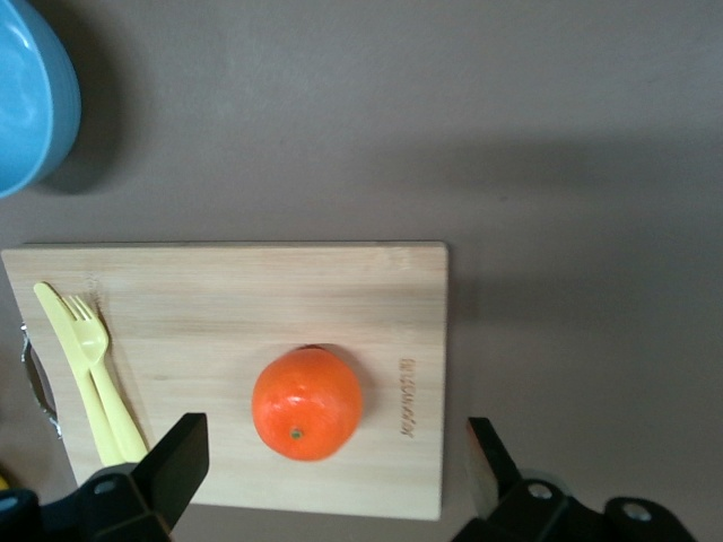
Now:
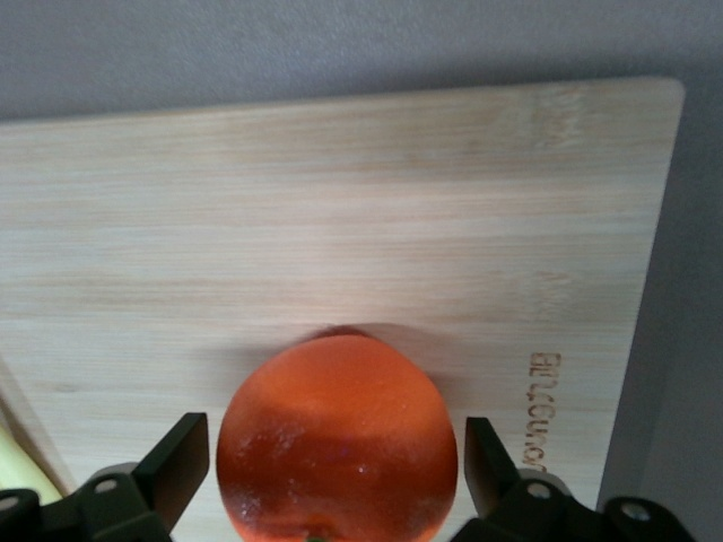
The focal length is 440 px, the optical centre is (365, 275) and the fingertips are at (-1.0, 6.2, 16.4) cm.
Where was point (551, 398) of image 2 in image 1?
[412, 382]
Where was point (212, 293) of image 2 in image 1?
[248, 327]
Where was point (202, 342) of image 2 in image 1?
[240, 352]
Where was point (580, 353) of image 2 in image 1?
[422, 359]
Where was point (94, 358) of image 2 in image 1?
[180, 361]
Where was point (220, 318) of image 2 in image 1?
[251, 340]
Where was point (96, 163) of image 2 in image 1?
[200, 266]
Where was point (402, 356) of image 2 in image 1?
[340, 360]
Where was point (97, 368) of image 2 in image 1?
[181, 366]
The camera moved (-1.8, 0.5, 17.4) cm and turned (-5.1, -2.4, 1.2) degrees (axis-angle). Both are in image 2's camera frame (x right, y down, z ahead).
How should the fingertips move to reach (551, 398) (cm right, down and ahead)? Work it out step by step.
Match in image 1: (412, 382)
Lens distortion: small
With the camera's turn undone = (412, 382) rotated by (5.1, 2.4, -1.2) degrees = (432, 341)
Shift in x = 432 - 551 = -119 px
Pixels from centre = 432 - 365 = 67 px
Depth = (focal length * move right - pixels from centre * move ahead) / shift = (440 * (-1.8) - 67 * 17.4) / (-119) = (-792 - 1165.8) / (-119) = -1957.8 / (-119) = 16.5 cm
Right of the camera = (x - centre x) * depth / focal length = (551 - 365) * 16.5 / 440 = 7.0 cm
Down from the camera = (y - centre y) * depth / focal length = (398 - 275) * 16.5 / 440 = 4.6 cm
Offset = (right, down, depth) - fingertips = (7.0, 4.6, 16.5) - (-1.0, 6.2, 16.4) = (8.0, -1.6, 0.1) cm
If I closed now, would that point be between the fingertips? no
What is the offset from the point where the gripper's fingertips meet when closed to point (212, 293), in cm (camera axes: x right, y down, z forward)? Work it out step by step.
Match in image 1: (248, 327)
Lens distortion: small
With the camera's turn undone = (248, 327) rotated by (5.1, 2.4, -1.2) degrees = (269, 289)
Shift in x = 269 - 212 = 57 px
Pixels from centre = 269 - 365 = -96 px
Depth = (focal length * move right - pixels from centre * move ahead) / shift = (440 * (-1.8) - (-96) * 17.4) / 57 = (-792 - (-1670.4)) / 57 = 878.4 / 57 = 15.4 cm
Right of the camera = (x - centre x) * depth / focal length = (212 - 365) * 15.4 / 440 = -5.4 cm
Down from the camera = (y - centre y) * depth / focal length = (293 - 275) * 15.4 / 440 = 0.6 cm
Offset = (right, down, depth) - fingertips = (-5.4, 0.6, 15.4) - (-1.0, 6.2, 16.4) = (-4.4, -5.6, -1.0) cm
If I closed now, would that point be between the fingertips? no
